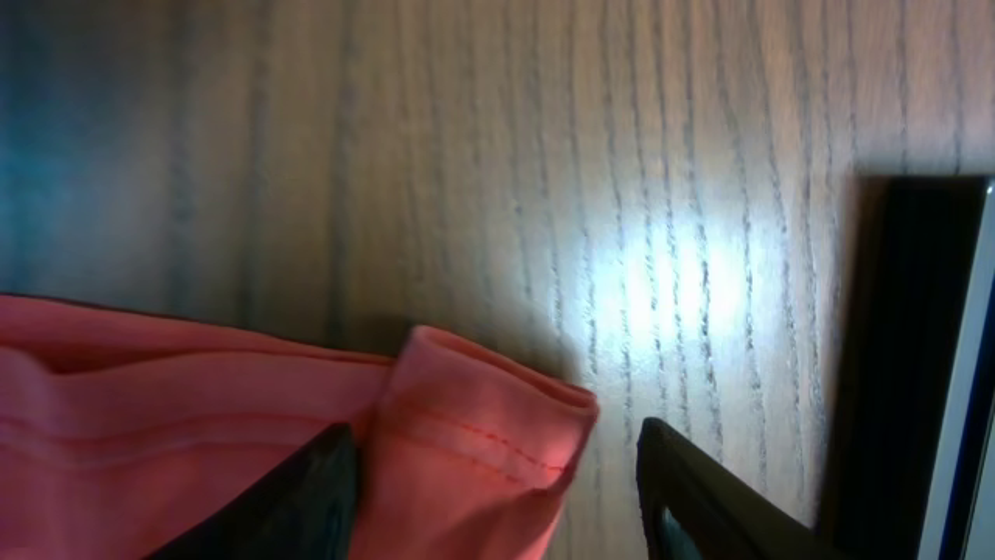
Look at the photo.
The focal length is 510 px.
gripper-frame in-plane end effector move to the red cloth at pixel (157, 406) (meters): left 0.06, then up 0.01
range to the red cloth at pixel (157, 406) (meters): 0.09
